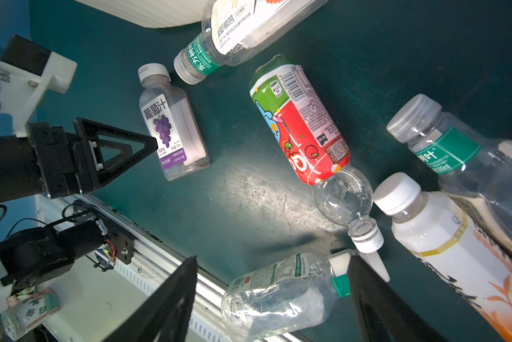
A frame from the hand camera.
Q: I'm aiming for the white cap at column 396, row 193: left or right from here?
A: right
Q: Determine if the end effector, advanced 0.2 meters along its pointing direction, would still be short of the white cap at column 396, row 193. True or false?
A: False.
